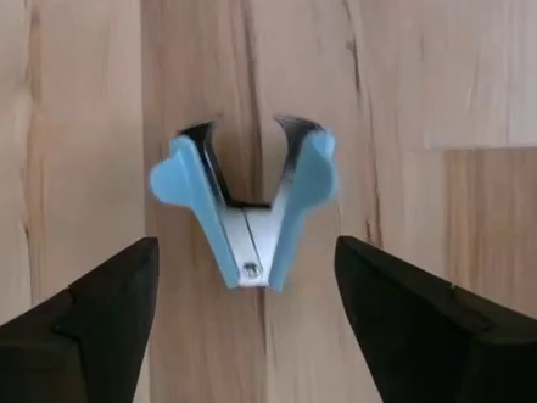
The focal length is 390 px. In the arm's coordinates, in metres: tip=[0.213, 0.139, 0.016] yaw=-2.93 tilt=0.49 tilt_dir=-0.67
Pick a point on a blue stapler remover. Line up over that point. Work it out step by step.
Blue stapler remover: at (239, 207)
Where the gripper would land: (264, 243)
Offset right in the image ≈ -0.009 m
Offset up in the image ≈ 0.011 m
Image right, in the arm's axes = (cos(yaw), sin(yaw)) = (cos(-2.93), sin(-2.93)) = (-0.978, -0.210)
Image up, in the arm's axes = (-sin(yaw), cos(yaw)) = (0.210, -0.978)
Move = offset right × image right + offset up × image up = -0.009 × (-0.978, -0.210) + 0.011 × (0.210, -0.978) = (0.011, -0.009) m
Target = tip + move = (0.213, 0.139) + (0.011, -0.009) = (0.224, 0.130) m
Distance to move = √(0.011² + (-0.009)²) = 0.014 m
Lined up already (within 0.02 m)? 0.014 < 0.02, so yes
